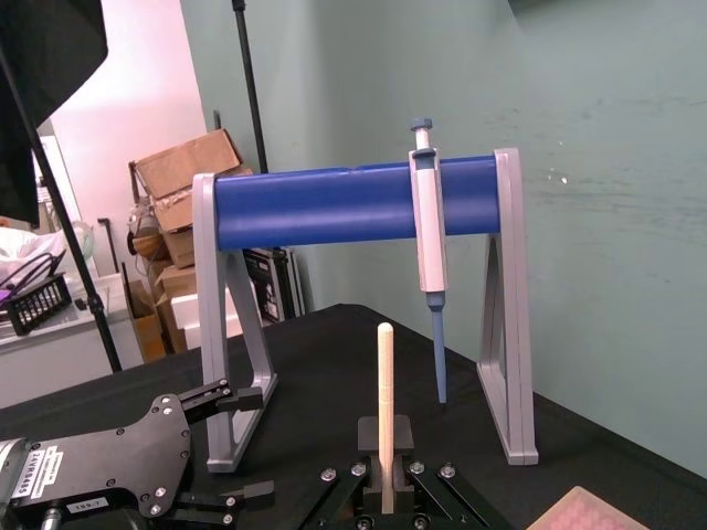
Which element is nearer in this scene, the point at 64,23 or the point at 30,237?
the point at 64,23

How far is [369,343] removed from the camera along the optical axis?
0.646 meters

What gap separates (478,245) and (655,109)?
384 millimetres

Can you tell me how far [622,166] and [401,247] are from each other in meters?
0.582

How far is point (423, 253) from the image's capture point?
1.191 feet

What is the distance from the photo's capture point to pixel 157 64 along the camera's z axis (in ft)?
7.379

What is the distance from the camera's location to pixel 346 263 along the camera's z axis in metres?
1.395

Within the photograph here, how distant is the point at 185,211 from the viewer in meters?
1.592

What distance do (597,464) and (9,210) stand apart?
1186mm

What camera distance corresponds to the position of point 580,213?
0.683m

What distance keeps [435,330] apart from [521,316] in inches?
3.00

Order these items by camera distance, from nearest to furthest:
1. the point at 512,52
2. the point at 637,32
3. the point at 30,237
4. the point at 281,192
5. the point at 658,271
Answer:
the point at 281,192 → the point at 637,32 → the point at 658,271 → the point at 512,52 → the point at 30,237

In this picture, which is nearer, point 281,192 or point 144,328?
point 281,192

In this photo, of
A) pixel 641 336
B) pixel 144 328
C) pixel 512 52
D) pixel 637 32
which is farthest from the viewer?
pixel 144 328

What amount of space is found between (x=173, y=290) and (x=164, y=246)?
0.444 metres

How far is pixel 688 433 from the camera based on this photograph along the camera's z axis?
0.626 m

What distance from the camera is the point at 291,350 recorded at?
645mm

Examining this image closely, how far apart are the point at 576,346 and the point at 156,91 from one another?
2358 millimetres

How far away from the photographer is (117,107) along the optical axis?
86.39 inches

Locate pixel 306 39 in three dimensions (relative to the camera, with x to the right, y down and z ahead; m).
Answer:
(-0.149, -0.676, 1.254)

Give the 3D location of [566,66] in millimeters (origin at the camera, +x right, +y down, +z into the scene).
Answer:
(311, -307, 644)

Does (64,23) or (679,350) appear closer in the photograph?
(679,350)

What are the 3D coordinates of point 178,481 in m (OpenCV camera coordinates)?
(-0.109, 0.128, 0.262)
